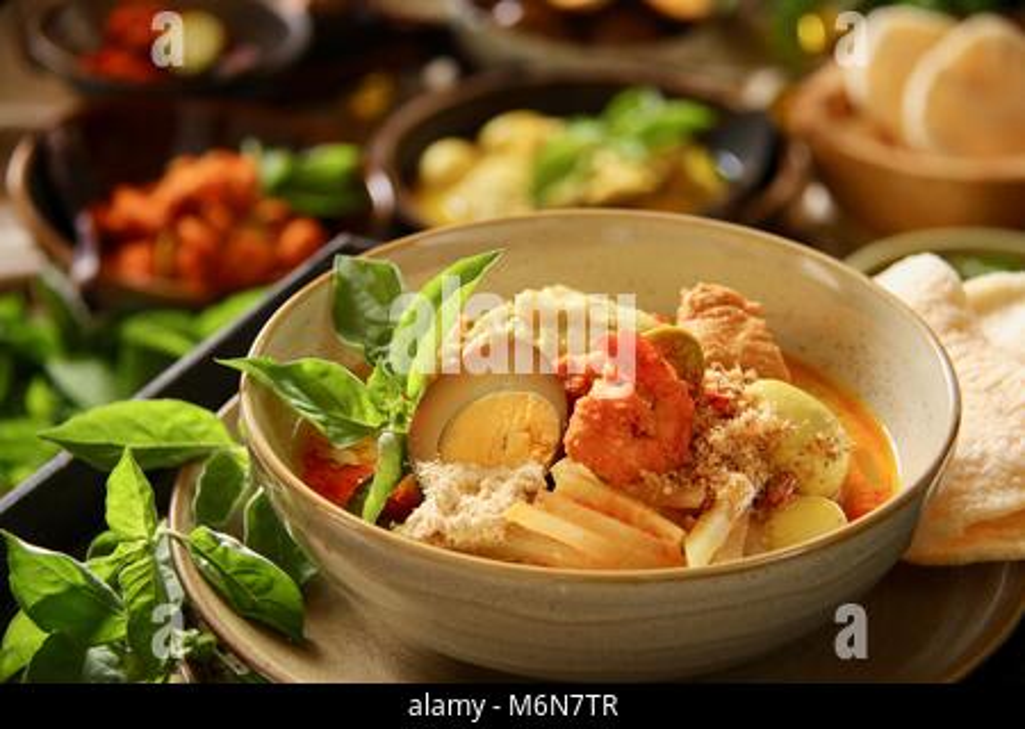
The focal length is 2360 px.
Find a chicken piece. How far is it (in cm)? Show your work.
Pixel: (732, 331)
Endpoints: (684, 290), (789, 379)
Apparent size = √((789 − 684)² + (379 − 290)²) = 138 px
Actual size ≈ 3.4 cm
Depth = focal length × actual size / apparent size = 2360 × 3.4 / 138 = 58.1 cm
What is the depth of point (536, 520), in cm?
53.3
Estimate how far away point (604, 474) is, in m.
0.541
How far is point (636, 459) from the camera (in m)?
0.541
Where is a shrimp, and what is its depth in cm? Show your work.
Pixel: (627, 413)
Endpoints: (611, 336), (641, 477)
Apparent size = √((641 − 611)² + (477 − 336)²) = 144 px
Actual size ≈ 3.3 cm
Depth = focal length × actual size / apparent size = 2360 × 3.3 / 144 = 54.1 cm
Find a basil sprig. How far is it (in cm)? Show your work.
Pixel: (386, 349)
Endpoints: (331, 440), (470, 256)
Apparent size = √((470 − 331)² + (440 − 256)²) = 231 px
Actual size ≈ 5.6 cm
Depth = focal length × actual size / apparent size = 2360 × 5.6 / 231 = 57.2 cm
